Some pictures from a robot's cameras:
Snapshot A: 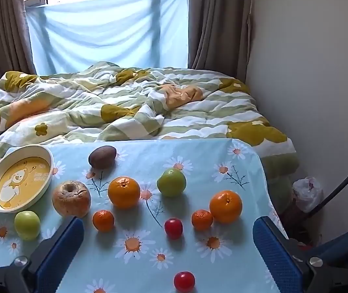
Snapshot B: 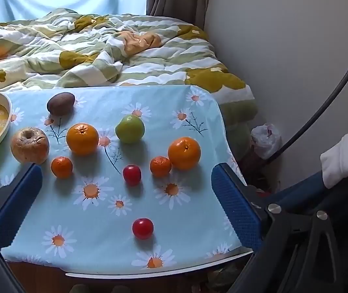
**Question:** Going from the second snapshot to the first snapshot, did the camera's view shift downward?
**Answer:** no

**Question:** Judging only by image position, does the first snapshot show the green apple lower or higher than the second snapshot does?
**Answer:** lower

